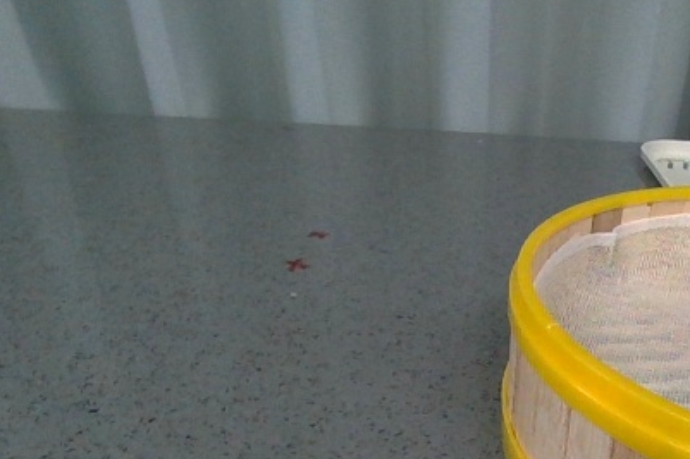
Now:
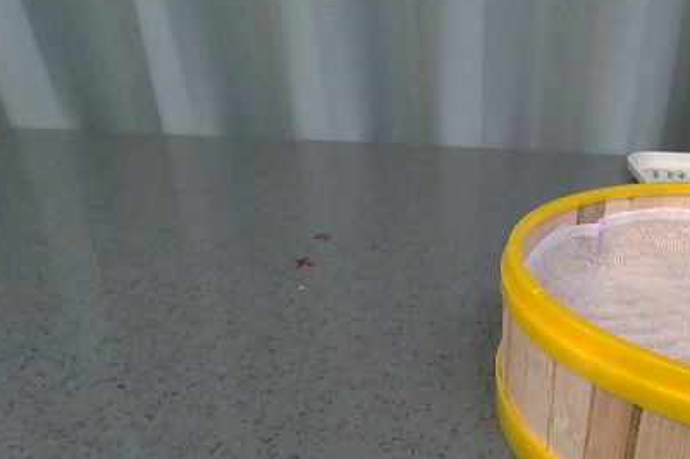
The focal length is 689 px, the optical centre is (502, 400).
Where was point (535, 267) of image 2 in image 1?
[546, 283]
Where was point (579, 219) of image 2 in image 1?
[593, 227]
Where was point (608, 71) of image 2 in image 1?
[621, 53]
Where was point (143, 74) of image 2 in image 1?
[132, 52]
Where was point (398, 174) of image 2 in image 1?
[399, 162]
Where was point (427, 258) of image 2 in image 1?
[429, 260]
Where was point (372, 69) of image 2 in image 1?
[373, 49]
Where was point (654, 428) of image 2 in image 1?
out of view
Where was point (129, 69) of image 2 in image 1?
[117, 47]
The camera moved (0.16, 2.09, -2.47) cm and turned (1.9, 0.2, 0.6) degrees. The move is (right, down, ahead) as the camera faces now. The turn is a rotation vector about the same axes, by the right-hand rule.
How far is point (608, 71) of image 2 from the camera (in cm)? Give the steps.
In image 1: (621, 53)
Lens distortion: small
Without the rotation = (621, 53) rotated by (-1.9, -0.2, -0.6) degrees = (613, 80)
Disparity in y = 80 − 71 = 9 px, too small to triangulate
Depth by eye ≈ 67.8 cm
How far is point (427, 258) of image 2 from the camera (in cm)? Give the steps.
In image 1: (429, 260)
Lens distortion: small
Without the rotation = (429, 260) rotated by (-1.9, -0.2, -0.6) degrees = (426, 284)
Disparity in y = 284 − 258 = 26 px
Pixels from centre = 284 − 400 = -116 px
Depth = (focal length × move down − pixels from centre × move ahead) / disparity = (689 × 2.09 − (-116) × (-2.47)) / 26 = (1440.01 − 286.52) / 26 = 1153.49 / 26 = 44.4 cm
